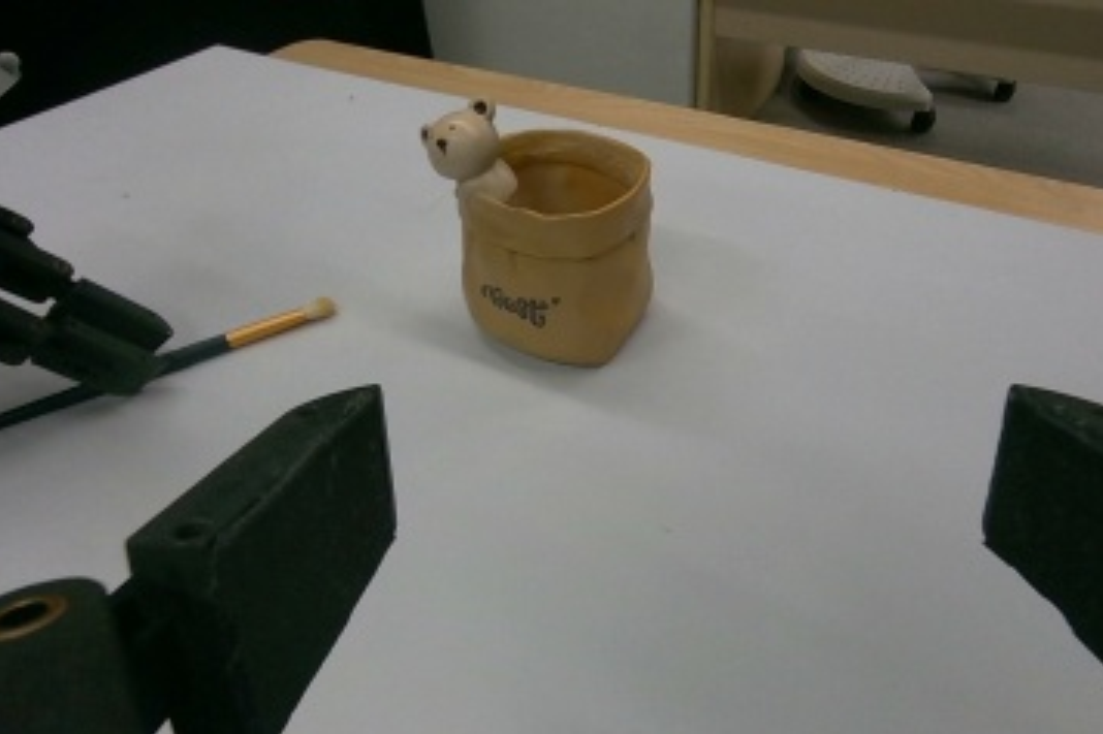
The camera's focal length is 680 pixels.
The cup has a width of 7 cm.
